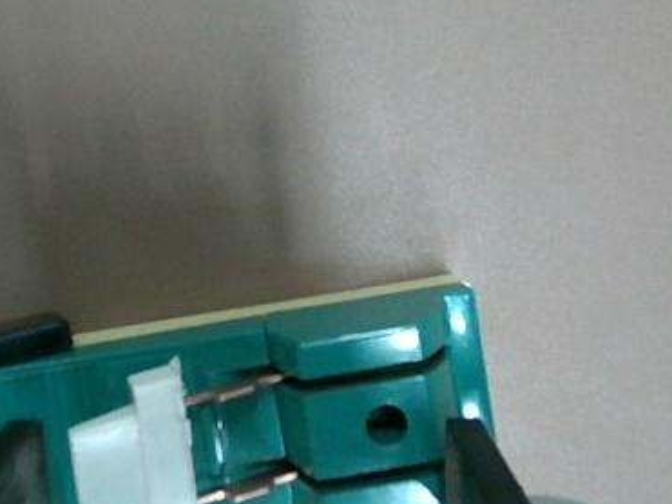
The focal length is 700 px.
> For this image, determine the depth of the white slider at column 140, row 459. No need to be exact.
Approx. 146mm
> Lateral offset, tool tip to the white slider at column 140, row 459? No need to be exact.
Left 21mm
